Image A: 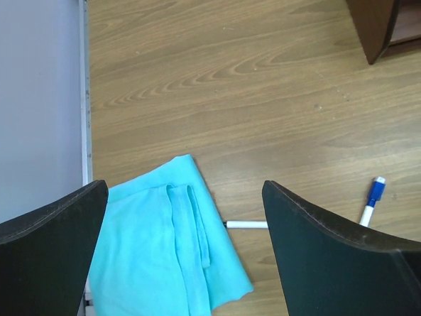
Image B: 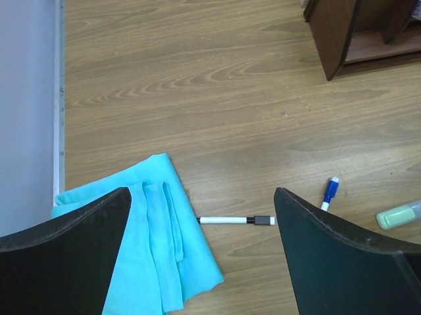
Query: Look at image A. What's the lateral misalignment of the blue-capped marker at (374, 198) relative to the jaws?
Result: Right 23.0cm
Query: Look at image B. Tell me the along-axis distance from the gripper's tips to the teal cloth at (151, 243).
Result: ~5.7cm
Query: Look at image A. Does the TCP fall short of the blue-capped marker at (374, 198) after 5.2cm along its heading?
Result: Yes
